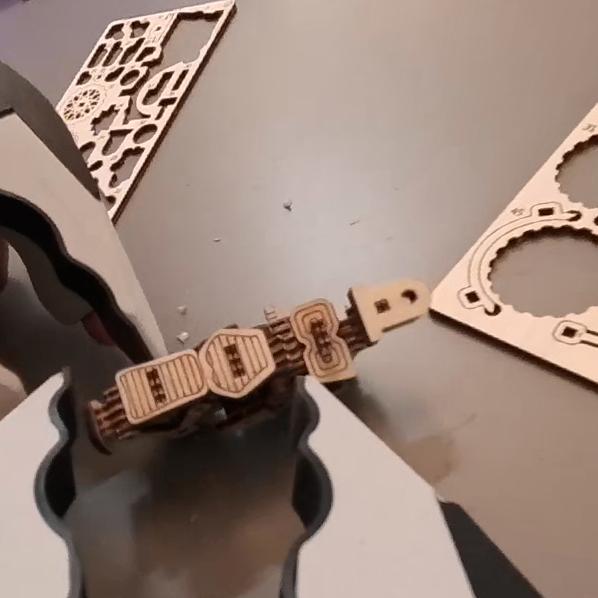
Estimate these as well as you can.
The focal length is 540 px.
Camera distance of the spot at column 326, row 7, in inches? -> About 12.3 inches from the camera.
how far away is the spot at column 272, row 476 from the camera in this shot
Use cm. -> Roughly 16.3 centimetres.
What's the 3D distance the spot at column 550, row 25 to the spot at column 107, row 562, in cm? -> My estimate is 25.9 centimetres.
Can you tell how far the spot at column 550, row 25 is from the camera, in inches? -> Maybe 10.2 inches.
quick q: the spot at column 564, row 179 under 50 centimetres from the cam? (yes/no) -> Yes
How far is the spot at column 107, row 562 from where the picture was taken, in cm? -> The spot at column 107, row 562 sits about 15.4 centimetres away.
